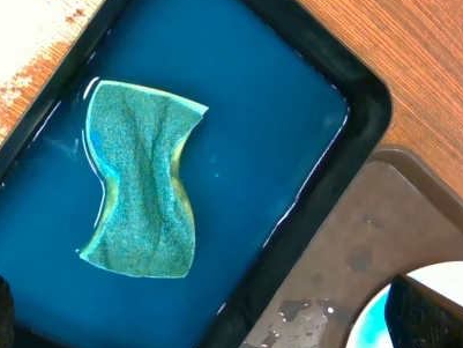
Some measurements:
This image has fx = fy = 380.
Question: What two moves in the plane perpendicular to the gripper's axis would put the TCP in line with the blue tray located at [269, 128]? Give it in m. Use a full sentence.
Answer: The sideways and vertical offset from the gripper's axis to the blue tray located at [269, 128] is 0.049 m right and 0.022 m down.

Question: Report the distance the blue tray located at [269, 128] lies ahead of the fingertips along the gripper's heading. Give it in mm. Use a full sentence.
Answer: Along the tool axis, the blue tray located at [269, 128] sits beyond the tool tip by 177 mm.

